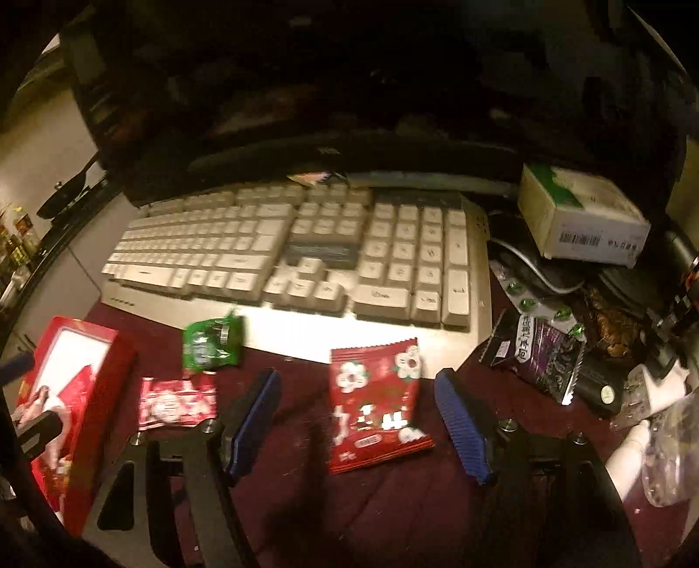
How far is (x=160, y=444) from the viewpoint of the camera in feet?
0.20

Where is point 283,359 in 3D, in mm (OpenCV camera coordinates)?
(-49, 37, 171)

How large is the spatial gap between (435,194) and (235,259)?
0.17 meters

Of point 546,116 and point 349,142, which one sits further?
point 349,142

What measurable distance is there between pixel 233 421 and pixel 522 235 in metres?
0.22

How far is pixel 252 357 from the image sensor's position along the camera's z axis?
17.5 centimetres

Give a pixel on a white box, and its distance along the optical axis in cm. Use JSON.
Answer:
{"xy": [581, 219], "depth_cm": 12.5}

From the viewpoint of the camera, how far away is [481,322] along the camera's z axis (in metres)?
0.16

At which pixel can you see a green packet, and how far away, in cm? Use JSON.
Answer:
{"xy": [212, 343], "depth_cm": 17.0}

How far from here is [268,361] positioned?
172mm

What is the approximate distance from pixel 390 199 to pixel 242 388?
18.1 centimetres

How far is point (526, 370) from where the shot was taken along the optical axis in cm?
13.1

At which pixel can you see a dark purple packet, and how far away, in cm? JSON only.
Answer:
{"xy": [542, 354], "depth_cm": 13.0}

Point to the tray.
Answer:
[88,406]

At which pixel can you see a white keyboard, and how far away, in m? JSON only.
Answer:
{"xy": [297, 258], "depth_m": 0.197}

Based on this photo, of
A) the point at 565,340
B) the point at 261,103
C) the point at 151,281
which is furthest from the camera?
the point at 151,281

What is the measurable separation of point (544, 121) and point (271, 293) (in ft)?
0.82

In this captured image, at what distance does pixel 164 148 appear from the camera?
0.22m

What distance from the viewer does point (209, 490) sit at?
47 millimetres

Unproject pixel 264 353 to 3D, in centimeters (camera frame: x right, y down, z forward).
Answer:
(-6.3, 3.5, 17.6)

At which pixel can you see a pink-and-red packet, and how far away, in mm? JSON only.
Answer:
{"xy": [177, 400], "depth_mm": 143}

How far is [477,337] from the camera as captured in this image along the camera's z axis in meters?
0.16

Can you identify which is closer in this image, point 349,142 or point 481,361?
point 481,361
